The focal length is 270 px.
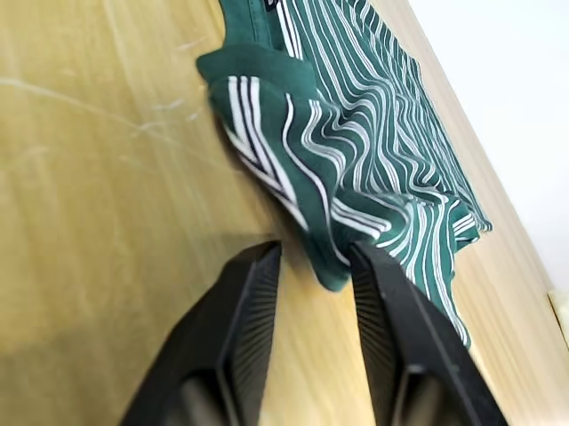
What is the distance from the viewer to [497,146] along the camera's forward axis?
1.915 ft

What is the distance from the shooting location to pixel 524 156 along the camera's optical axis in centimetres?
56.5

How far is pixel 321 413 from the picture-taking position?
10.6 centimetres

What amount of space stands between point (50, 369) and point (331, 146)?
0.427 ft

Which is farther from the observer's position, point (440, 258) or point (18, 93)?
point (440, 258)

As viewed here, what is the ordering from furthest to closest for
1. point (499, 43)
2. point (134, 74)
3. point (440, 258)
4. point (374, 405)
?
1. point (499, 43)
2. point (440, 258)
3. point (134, 74)
4. point (374, 405)

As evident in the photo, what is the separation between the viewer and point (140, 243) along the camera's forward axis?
8.6 centimetres

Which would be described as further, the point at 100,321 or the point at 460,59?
the point at 460,59

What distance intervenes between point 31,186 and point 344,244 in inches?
3.99

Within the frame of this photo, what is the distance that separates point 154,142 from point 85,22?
0.05m

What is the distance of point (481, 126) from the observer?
587 millimetres

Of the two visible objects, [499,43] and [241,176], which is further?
[499,43]

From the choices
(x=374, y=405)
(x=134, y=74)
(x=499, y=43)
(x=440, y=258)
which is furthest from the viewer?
(x=499, y=43)

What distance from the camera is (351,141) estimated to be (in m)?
0.15

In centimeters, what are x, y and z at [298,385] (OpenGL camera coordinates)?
(0.3, -6.1, -10.4)

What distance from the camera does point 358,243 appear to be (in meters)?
0.09

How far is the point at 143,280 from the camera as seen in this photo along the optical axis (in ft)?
0.27

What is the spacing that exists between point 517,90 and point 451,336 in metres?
0.70

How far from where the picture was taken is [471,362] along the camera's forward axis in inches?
2.16

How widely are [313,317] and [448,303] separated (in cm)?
12.8

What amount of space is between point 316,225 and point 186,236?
50mm

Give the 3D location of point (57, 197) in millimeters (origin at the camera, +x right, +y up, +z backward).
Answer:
(-68, 9, -78)

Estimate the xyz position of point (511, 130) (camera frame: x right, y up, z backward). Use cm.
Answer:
(46.2, 20.4, -56.1)
